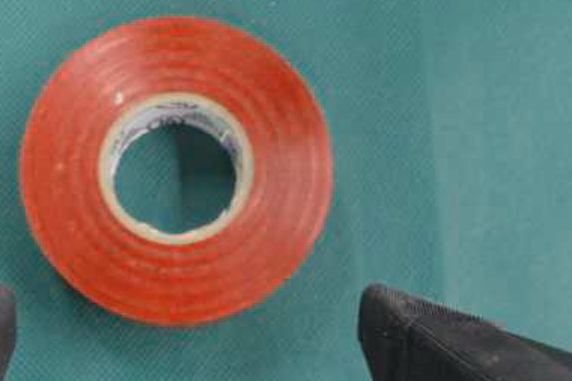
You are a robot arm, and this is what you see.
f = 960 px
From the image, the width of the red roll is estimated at 7.4 centimetres.
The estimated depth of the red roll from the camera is 22.5 centimetres.
